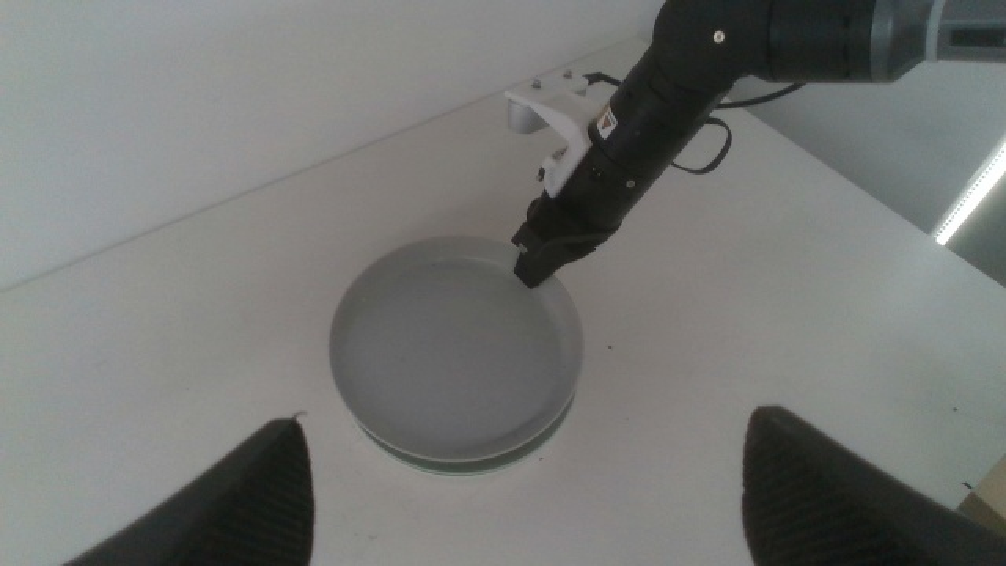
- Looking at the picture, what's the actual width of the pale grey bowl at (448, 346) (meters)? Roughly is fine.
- roughly 0.20m
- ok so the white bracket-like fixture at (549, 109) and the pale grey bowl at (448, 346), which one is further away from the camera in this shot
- the pale grey bowl
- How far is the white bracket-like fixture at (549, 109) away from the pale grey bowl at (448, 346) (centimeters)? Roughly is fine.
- roughly 21cm
